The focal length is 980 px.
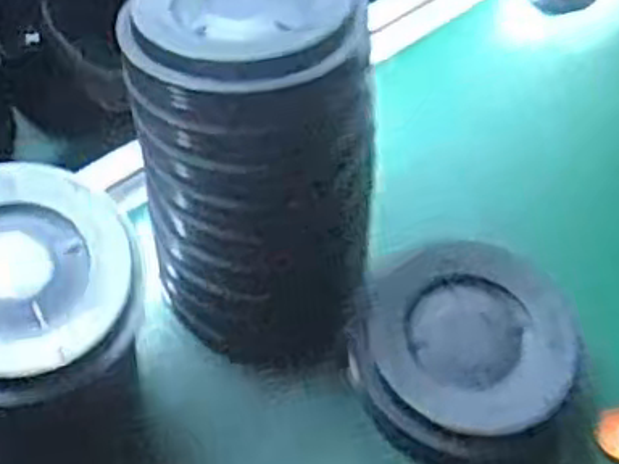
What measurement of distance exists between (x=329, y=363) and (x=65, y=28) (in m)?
0.252

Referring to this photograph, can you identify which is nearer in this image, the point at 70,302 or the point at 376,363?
the point at 70,302

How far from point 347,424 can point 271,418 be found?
4.1 cm

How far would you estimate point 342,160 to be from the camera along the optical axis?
0.511 m

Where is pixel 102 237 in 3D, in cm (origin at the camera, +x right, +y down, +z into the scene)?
(-9.9, 0.3, 46.5)

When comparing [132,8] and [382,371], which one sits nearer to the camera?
[132,8]

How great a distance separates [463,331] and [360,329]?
5.5 centimetres

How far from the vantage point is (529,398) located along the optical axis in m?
0.522

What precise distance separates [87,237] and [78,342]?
0.053m

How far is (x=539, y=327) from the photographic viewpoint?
547mm

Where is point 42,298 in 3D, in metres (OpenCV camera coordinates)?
(-0.123, 0.031, 0.450)

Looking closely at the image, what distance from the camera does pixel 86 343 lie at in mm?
440

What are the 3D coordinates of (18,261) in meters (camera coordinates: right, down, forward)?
(-0.137, 0.014, 0.457)

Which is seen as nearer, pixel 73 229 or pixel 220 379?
pixel 73 229

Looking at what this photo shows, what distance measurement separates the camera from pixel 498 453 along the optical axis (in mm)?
549

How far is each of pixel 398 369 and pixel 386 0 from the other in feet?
1.016

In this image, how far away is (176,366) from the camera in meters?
0.551

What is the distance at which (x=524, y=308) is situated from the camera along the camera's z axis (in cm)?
55.2

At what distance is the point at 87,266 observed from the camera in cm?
46.0

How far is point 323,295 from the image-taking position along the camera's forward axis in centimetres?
54.1

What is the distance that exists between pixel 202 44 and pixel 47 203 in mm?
108
